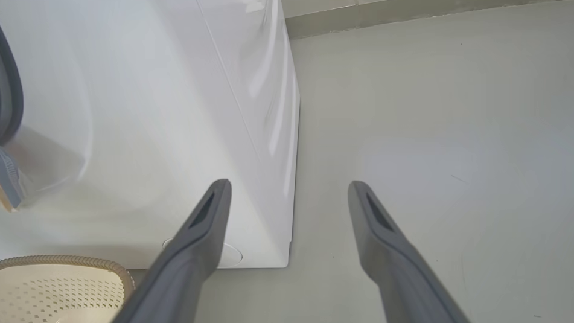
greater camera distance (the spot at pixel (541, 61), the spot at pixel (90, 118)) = The spot at pixel (541, 61)
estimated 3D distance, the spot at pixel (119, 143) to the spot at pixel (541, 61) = 80.3 centimetres
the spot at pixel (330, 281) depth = 42.6 centimetres
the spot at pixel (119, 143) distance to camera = 24.4 centimetres
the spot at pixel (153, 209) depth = 32.7 centimetres
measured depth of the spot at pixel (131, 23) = 16.3 centimetres
